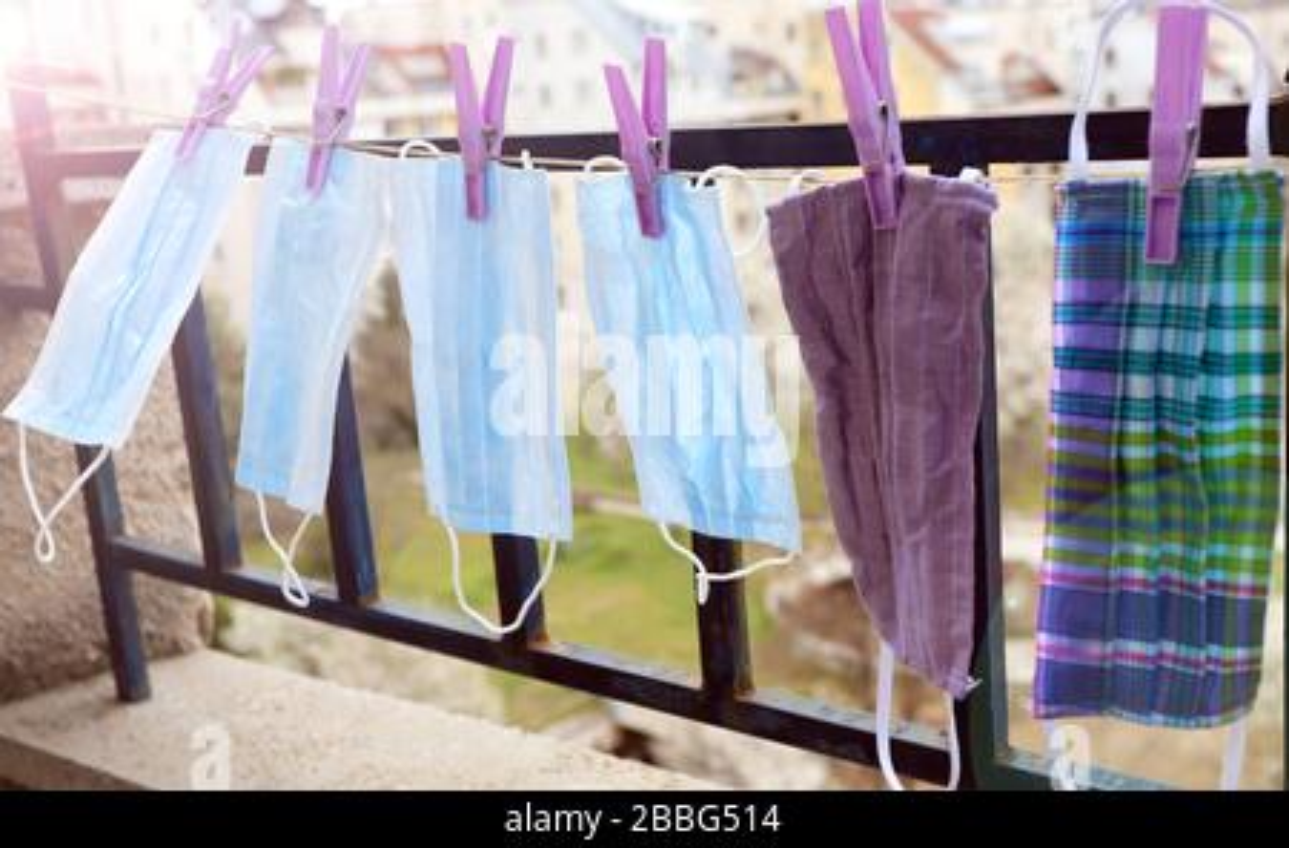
3D distance between the pink clothespin at column 645, row 133 and the white elastic ear loop at column 886, row 726: 0.260m
distance from camera to the pink clothespin at column 645, row 133: 0.760m
the white elastic ear loop at column 886, row 726 depth (from camera): 0.789m
distance camera to the vertical railing post at column 207, row 442: 1.044m
the light blue face mask at column 482, row 356 distance from lens: 0.821m
nearer of pixel column 943, row 250 and pixel column 336, row 325: pixel column 943, row 250
